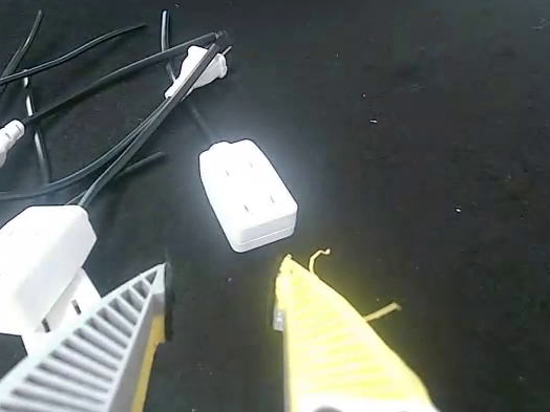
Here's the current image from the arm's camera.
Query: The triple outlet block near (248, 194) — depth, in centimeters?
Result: 20.5 cm
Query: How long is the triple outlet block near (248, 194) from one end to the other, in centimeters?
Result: 5.3 cm
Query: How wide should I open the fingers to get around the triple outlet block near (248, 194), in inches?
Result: 1.3 in
